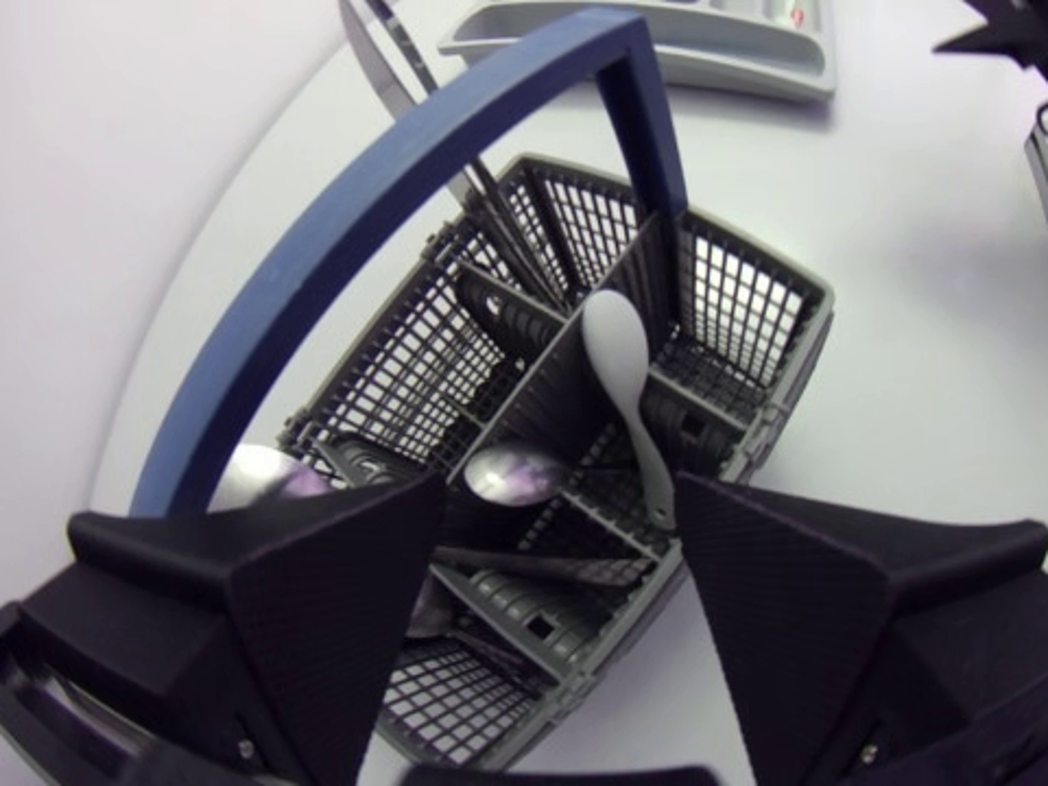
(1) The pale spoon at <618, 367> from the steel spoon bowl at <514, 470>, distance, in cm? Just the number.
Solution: 4.9
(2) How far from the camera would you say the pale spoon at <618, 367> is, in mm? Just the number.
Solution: 166
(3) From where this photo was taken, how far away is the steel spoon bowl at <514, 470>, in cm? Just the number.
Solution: 15.5
